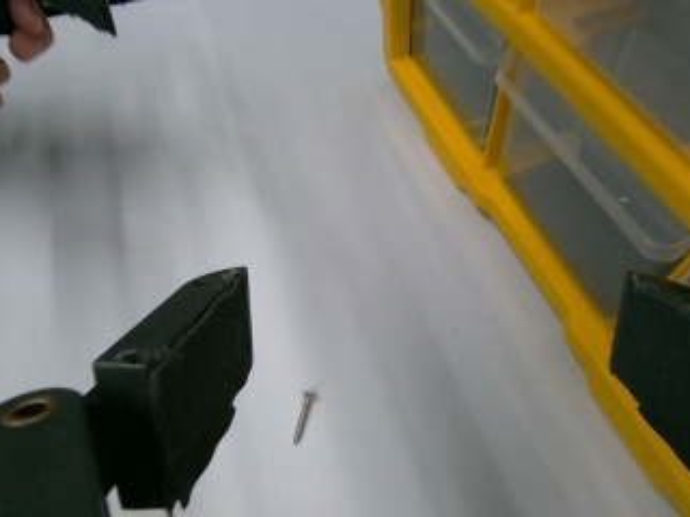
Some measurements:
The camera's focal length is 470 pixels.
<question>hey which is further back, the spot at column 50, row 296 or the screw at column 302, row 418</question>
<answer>the spot at column 50, row 296</answer>
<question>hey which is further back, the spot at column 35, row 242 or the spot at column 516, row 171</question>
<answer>the spot at column 35, row 242</answer>
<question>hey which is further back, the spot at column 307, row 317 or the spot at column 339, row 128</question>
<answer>the spot at column 339, row 128</answer>
